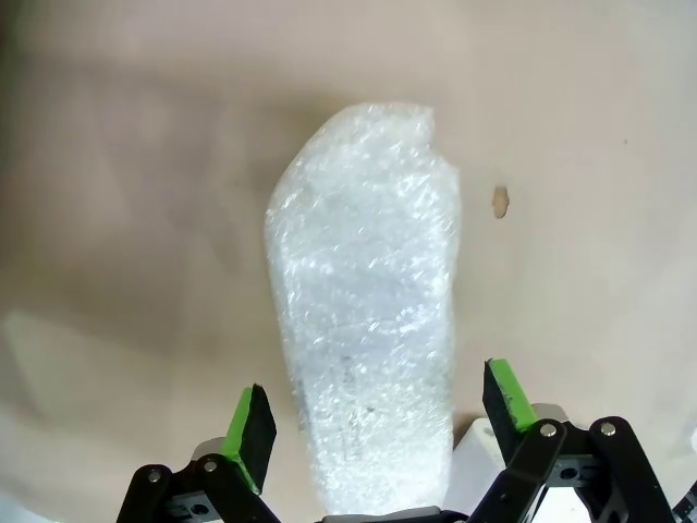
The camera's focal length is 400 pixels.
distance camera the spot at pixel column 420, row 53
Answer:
I'd say 16.1 centimeters.
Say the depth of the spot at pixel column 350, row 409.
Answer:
About 11.7 centimeters from the camera.
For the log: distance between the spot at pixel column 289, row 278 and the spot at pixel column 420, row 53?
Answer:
Approximately 12.5 centimeters.
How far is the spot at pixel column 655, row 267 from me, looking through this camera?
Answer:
The depth is 21.9 centimeters.
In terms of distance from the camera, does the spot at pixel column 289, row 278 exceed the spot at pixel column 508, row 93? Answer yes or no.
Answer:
No
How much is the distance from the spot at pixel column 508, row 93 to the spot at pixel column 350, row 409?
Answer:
My estimate is 16.1 centimeters.
